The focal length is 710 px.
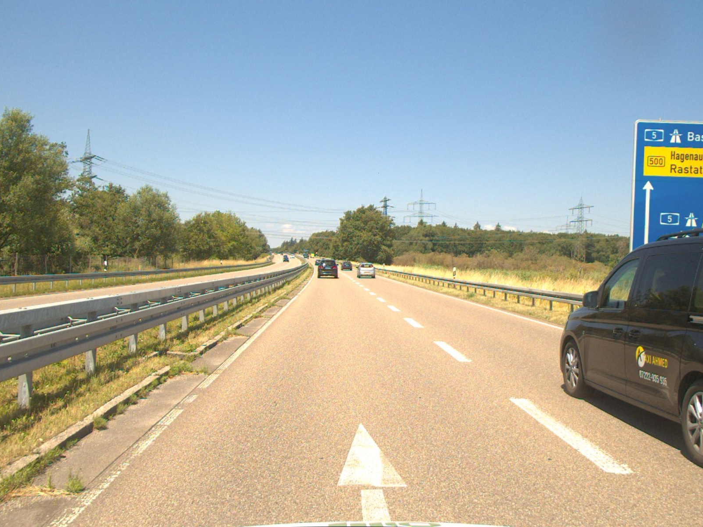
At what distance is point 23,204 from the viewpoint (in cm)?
4911

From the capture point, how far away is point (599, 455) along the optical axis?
574cm

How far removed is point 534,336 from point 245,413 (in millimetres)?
9349

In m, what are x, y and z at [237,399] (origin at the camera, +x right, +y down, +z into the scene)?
(-1.24, 1.41, 7.74)

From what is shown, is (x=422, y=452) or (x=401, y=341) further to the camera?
(x=401, y=341)

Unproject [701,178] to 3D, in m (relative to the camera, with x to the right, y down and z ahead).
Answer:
(9.09, -2.12, 18.48)

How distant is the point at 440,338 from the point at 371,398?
6560 millimetres

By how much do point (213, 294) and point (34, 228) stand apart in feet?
124

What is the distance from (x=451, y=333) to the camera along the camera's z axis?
49.9ft

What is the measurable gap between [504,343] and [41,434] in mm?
9590

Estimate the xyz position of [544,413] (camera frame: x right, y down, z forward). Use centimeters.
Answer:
(197, 146, 726)

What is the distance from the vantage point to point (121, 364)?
31.4ft

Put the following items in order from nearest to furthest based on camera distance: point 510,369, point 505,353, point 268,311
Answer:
1. point 510,369
2. point 505,353
3. point 268,311

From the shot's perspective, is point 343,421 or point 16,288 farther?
point 16,288

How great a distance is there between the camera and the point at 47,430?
5.91 meters

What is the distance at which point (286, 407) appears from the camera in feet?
23.9

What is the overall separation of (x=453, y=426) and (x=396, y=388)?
1.97m

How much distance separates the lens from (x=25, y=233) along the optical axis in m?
51.0

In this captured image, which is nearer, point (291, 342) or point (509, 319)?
point (291, 342)

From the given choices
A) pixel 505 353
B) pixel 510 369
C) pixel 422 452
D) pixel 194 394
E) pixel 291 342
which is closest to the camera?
pixel 422 452

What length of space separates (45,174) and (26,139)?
3131 mm

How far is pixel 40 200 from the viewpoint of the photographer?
176 feet

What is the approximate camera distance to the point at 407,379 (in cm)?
928
